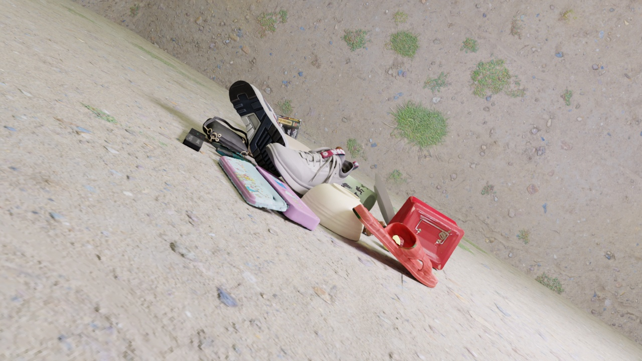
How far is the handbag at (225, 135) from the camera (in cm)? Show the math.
Opposite edges: (203, 123), (248, 145)
Actual size across the line of sight ≈ 11.4 cm
Apparent size = √((248 − 203)² + (145 − 123)²) = 50 px
Focal length ≈ 460 px
Distance = focal length × actual size ÷ apparent size = 460 × 11.4 ÷ 50 = 104.9 cm
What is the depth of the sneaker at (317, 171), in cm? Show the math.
Opposite edges: (268, 156), (357, 163)
Actual size across the line of sight ≈ 19.8 cm
Apparent size = √((357 − 268)² + (163 − 156)²) = 89 px
Distance = focal length × actual size ÷ apparent size = 460 × 19.8 ÷ 89 = 102.3 cm
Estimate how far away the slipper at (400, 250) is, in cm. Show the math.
Opposite edges: (359, 204), (438, 281)
Actual size across the line of sight ≈ 22.0 cm
Apparent size = √((438 − 359)² + (281 − 204)²) = 110 px
Distance = focal length × actual size ÷ apparent size = 460 × 22.0 ÷ 110 = 92.0 cm
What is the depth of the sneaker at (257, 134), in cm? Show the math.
Opposite edges: (233, 83), (279, 176)
Actual size across the line of sight ≈ 25.0 cm
Apparent size = √((279 − 233)² + (176 − 83)²) = 104 px
Distance = focal length × actual size ÷ apparent size = 460 × 25.0 ÷ 104 = 110.6 cm
